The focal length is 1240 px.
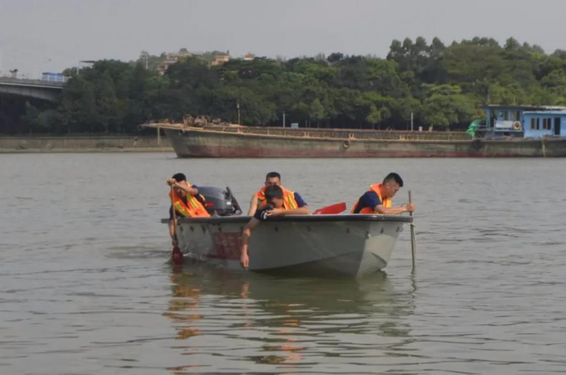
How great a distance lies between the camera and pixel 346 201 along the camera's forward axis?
4003 centimetres

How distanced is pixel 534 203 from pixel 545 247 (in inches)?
605

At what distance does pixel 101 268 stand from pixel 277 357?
9.32 metres

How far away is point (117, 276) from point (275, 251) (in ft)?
9.82

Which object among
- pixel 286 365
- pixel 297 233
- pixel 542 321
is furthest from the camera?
pixel 297 233

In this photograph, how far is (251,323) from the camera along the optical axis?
15.2 m

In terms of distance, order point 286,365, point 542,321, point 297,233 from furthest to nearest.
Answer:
point 297,233 → point 542,321 → point 286,365

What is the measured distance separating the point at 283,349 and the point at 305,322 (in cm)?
183

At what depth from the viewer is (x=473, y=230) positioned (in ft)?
95.9

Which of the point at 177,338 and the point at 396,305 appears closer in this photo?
the point at 177,338

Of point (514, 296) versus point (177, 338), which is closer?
point (177, 338)

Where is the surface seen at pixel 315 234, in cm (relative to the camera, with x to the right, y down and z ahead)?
(47, 69, 1812)

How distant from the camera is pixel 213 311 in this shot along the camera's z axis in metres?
16.2

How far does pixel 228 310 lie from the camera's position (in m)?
16.3

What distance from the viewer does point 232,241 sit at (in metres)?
19.5

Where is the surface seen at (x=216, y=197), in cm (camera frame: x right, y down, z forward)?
(-119, 18, 2231)

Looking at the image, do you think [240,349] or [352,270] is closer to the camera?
[240,349]

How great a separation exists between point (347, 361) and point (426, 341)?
150cm

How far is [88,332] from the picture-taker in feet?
47.6

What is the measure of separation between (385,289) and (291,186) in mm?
33416

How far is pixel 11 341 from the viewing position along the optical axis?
13.9 meters

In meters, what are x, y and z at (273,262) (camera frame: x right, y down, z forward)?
(-0.15, 1.15, 19.05)

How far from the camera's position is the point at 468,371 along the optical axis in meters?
12.2
